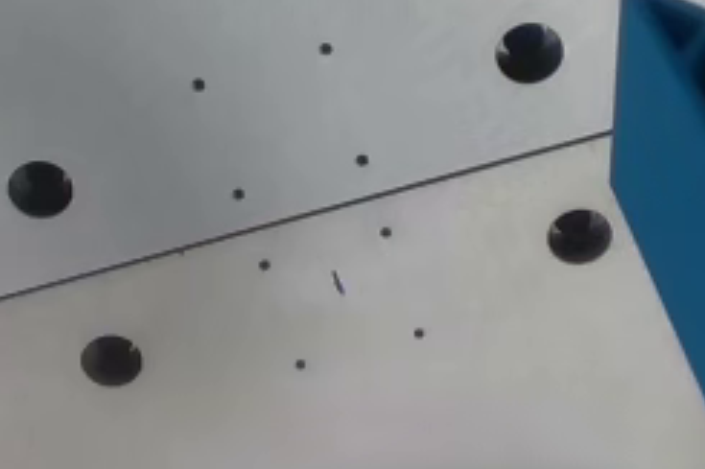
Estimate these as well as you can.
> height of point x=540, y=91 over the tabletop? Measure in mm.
0 mm
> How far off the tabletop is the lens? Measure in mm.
423 mm
